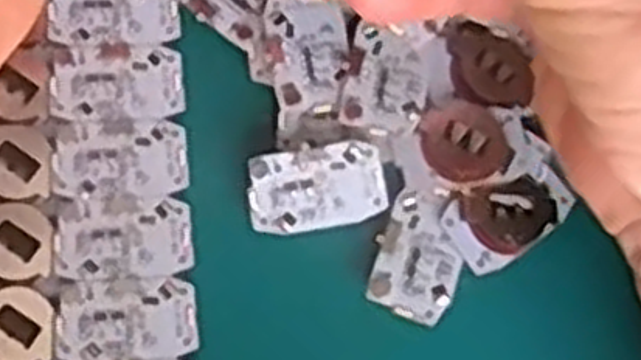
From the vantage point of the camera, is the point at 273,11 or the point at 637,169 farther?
the point at 273,11

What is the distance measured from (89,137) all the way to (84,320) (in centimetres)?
4.1

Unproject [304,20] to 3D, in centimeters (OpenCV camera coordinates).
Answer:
(-0.4, -3.7, 26.2)

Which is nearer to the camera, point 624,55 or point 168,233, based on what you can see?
point 624,55

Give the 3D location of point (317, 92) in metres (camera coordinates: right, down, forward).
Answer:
(-0.001, -0.020, 0.256)

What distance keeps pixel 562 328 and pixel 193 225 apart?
84 millimetres

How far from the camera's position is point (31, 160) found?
255 mm

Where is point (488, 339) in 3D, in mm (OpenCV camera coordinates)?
(37, 35, 252)

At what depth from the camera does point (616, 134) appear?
19.5 cm

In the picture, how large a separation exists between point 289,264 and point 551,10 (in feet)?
0.301

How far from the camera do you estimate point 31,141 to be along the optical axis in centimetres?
25.6

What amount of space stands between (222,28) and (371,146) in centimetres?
4.5

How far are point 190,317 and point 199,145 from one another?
1.55 inches

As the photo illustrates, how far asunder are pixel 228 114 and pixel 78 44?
0.127 feet

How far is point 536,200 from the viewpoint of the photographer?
25.7cm

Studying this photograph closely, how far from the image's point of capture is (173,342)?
0.824 feet

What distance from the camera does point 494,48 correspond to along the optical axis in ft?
0.861

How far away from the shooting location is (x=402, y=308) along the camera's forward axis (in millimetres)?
252

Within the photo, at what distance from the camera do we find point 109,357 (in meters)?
0.248

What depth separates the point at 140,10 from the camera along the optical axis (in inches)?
10.52
